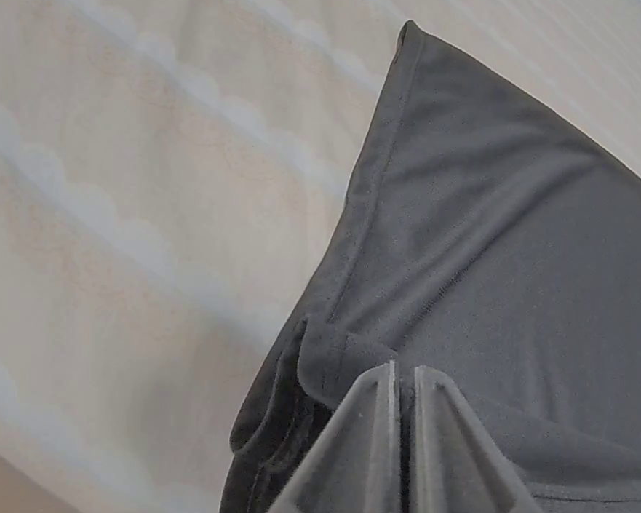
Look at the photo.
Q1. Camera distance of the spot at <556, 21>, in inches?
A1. 13.6

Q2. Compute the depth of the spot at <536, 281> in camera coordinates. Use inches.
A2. 8.0

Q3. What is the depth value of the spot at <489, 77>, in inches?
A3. 9.4

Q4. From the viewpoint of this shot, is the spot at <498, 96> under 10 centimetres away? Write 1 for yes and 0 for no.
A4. 0

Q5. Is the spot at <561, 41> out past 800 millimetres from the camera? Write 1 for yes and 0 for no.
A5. 0

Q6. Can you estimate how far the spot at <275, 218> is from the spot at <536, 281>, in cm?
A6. 15.6

